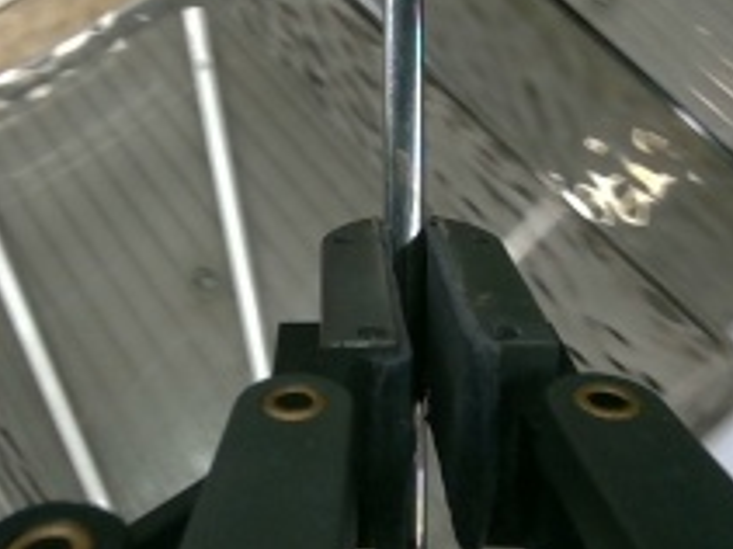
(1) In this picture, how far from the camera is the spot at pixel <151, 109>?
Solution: approx. 28.5 centimeters
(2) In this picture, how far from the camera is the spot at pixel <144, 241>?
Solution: approx. 26.2 centimeters
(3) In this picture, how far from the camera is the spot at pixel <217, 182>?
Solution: approx. 27.1 centimeters
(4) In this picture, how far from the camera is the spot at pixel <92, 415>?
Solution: approx. 23.6 centimeters
